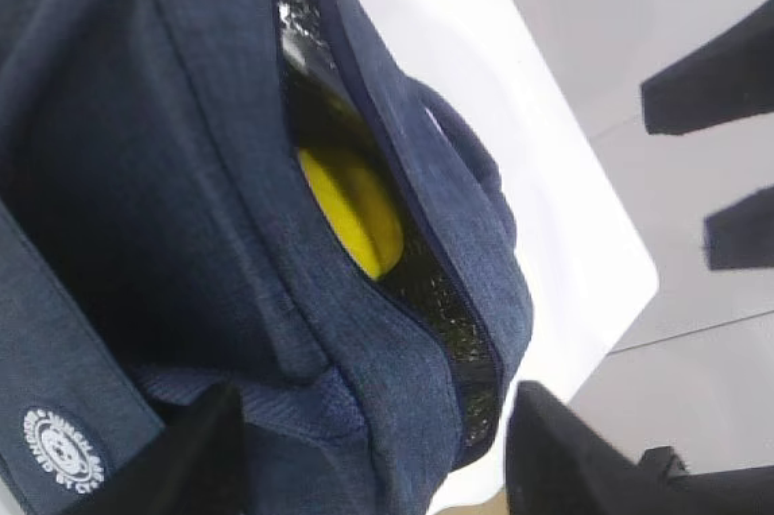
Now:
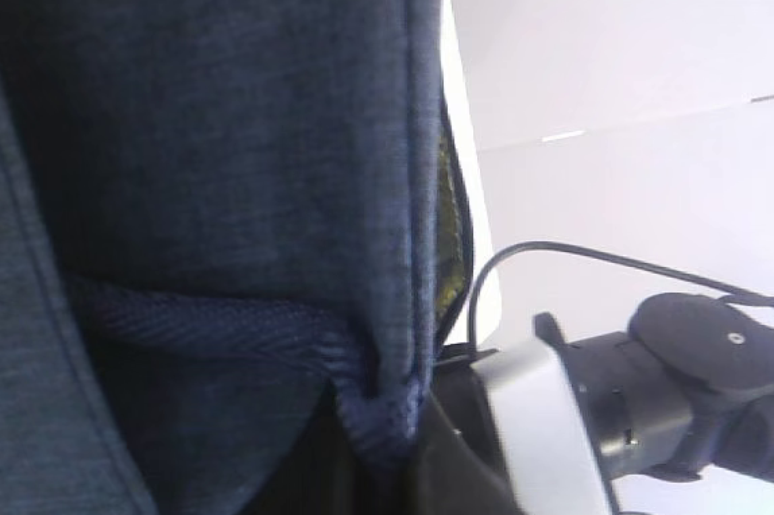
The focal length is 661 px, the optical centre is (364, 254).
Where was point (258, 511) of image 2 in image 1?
on the gripper
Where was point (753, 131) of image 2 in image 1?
out of view
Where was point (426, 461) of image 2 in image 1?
on the gripper
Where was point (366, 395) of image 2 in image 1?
on the gripper
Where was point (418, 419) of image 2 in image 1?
on the gripper
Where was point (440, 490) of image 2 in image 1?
on the gripper
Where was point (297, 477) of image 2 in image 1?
on the gripper
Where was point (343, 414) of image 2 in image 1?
on the gripper
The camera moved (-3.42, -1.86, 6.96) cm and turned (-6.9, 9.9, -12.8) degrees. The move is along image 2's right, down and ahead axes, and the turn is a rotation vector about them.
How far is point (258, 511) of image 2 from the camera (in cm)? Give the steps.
Same point in image 1: it moves with the camera, so can't triangulate
Depth ≈ 7.8 cm
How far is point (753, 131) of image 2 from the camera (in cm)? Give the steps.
Same point in image 1: out of view, so can't triangulate
Depth ≈ 75.0 cm
